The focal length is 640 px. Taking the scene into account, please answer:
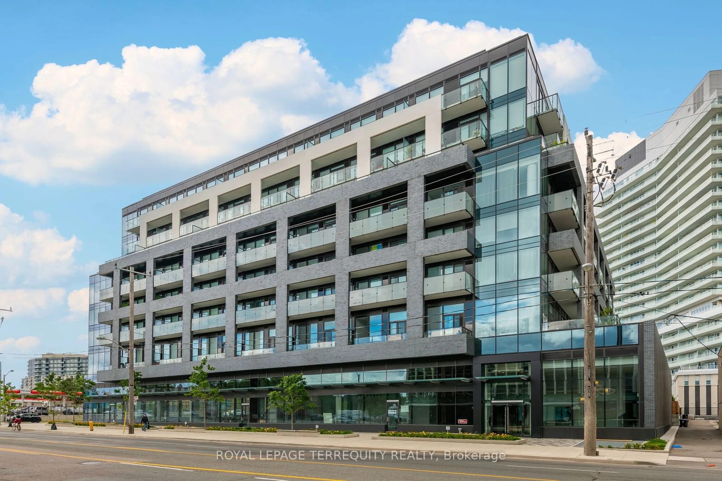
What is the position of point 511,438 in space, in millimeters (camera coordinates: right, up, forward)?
(7676, -10129, 32500)

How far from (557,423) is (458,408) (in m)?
6.46

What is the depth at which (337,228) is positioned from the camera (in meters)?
48.7

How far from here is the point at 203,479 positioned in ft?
55.2

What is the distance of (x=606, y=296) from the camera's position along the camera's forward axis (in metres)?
68.5

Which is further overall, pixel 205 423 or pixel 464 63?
pixel 205 423

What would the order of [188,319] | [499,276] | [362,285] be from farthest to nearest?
[188,319]
[362,285]
[499,276]

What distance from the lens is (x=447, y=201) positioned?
42438 mm

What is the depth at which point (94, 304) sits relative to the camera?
75.2 meters

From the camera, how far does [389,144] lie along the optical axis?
49.7m

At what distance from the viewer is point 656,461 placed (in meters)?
23.1

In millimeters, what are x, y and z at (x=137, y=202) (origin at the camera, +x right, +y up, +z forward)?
(-26244, 4446, 74875)

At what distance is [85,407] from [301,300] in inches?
1589

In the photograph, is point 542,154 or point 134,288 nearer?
point 542,154

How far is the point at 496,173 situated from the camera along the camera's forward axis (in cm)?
4181

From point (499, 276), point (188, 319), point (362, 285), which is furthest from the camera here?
point (188, 319)

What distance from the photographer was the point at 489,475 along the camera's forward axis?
57.6 feet

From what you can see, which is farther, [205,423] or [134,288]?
[134,288]

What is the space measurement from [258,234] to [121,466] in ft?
119

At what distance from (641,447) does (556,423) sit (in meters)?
8.38

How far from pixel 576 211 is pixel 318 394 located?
76.2 ft

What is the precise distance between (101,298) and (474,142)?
49.8m

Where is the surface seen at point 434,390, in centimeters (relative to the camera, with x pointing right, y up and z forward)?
(486, -986, 4178)
